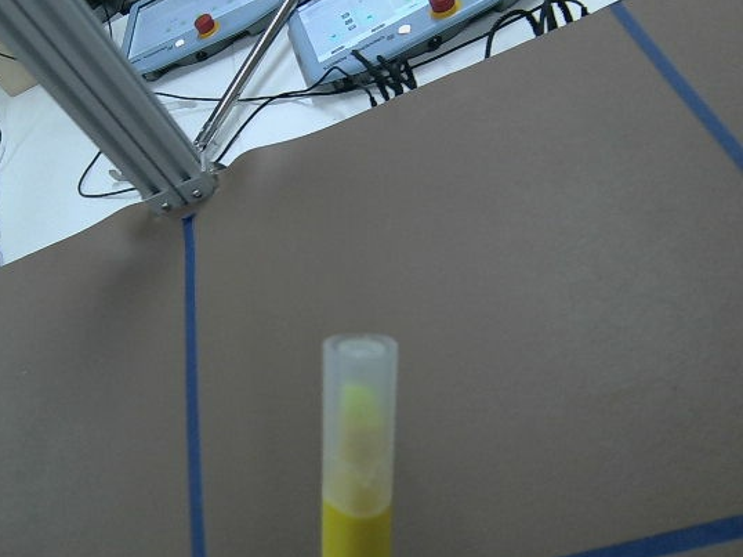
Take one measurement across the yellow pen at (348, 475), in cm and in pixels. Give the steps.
True size ≈ 1.5 cm
Opposite edges: (323, 475), (391, 475)
Size in the image = 391 - 323 = 68 px
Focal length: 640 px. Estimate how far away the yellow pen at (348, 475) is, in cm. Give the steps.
Depth = focal length * true size / size in the image = 640 * 1.5 / 68 = 14.1 cm
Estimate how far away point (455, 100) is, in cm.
53.1
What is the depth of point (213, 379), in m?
0.472
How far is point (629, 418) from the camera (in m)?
0.339
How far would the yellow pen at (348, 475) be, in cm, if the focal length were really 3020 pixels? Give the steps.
Depth = focal length * true size / size in the image = 3020 * 1.5 / 68 = 66.6 cm
